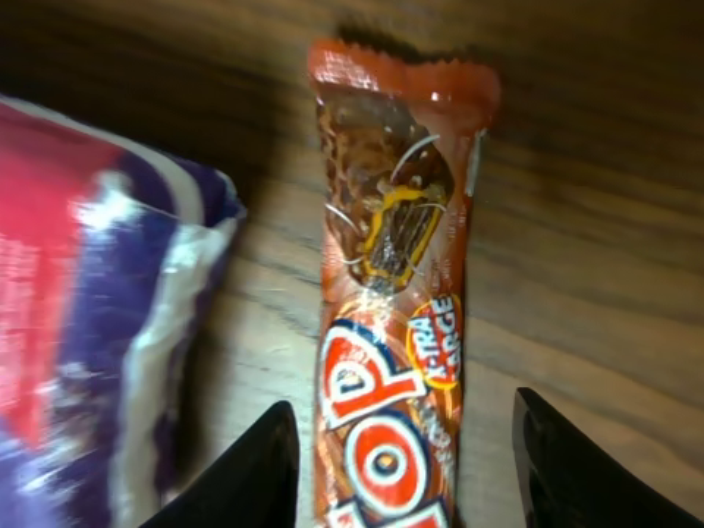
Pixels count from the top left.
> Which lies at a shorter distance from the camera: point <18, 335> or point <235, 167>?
The nearer to the camera, of point <18, 335> and point <235, 167>, is point <18, 335>.
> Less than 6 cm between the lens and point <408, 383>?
No.
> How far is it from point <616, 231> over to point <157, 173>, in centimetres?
Between point <616, 231> and point <157, 173>, the distance is 12.3 cm.
